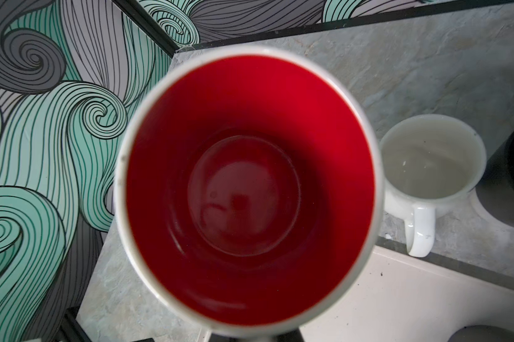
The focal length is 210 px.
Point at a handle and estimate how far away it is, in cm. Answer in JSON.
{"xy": [420, 230], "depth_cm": 19.5}
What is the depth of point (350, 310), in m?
0.263
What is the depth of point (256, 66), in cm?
6.8
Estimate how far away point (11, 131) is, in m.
0.414
